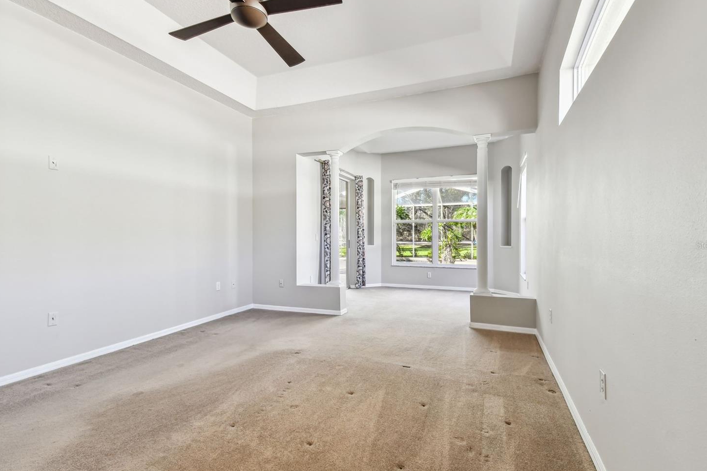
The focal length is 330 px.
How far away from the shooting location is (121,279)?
3400mm

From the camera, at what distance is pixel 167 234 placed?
391 centimetres

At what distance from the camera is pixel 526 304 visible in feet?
12.9

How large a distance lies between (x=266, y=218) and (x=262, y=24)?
3026 mm

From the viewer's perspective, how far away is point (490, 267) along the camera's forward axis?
698cm

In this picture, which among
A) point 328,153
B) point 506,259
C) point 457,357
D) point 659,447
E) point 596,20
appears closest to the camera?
point 659,447

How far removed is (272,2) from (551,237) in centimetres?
290

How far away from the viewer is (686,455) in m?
0.89

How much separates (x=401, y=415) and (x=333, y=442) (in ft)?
1.64

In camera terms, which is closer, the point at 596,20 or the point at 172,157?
the point at 596,20

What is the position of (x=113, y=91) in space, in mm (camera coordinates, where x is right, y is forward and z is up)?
(-2399, 3352, 1440)

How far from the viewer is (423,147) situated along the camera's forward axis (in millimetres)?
7354

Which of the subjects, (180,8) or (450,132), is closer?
(180,8)

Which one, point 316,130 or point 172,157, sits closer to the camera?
point 172,157

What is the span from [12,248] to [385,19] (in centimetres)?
396

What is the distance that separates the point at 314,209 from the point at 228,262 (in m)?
1.92

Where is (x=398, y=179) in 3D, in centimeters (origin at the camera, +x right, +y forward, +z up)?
(104, 777, 127)

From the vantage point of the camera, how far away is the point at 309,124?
501cm

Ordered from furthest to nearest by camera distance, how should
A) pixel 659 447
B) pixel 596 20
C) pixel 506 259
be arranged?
pixel 506 259 → pixel 596 20 → pixel 659 447

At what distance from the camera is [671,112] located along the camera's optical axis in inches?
40.2

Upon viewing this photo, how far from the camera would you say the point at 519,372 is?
2761 millimetres

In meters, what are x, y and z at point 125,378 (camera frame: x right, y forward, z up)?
(-1.84, 2.64, -1.16)

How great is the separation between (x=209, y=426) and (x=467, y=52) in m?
4.31
